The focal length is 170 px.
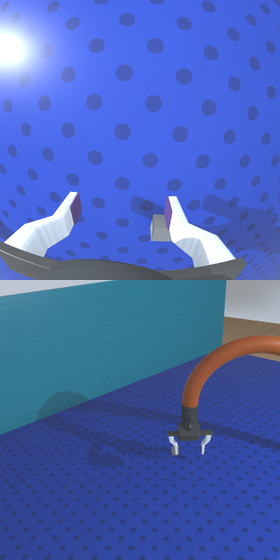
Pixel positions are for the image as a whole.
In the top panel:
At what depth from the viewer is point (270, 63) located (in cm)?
12.7

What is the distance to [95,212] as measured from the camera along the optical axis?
16.7 centimetres

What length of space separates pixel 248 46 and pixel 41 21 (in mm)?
209

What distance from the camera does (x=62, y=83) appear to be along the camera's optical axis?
0.440 ft

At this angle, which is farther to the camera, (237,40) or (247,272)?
(247,272)

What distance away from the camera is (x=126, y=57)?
0.425 ft

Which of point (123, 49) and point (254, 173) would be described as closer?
point (123, 49)

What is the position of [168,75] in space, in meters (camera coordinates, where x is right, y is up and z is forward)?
(0.025, 0.055, 0.133)

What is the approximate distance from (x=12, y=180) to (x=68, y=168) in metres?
0.09

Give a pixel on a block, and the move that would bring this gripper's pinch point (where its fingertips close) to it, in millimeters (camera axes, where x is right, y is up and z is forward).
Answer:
(159,229), offset (33, -38, 26)

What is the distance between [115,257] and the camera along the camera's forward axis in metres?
0.19

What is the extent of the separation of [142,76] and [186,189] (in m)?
0.12

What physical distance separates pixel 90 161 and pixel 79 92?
64 mm

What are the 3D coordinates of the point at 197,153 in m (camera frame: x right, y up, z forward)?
(0.055, -0.013, 0.150)

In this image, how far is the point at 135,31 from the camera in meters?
0.12

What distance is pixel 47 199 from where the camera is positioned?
164 mm

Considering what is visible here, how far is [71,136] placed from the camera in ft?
0.48

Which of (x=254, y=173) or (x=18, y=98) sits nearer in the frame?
(x=18, y=98)
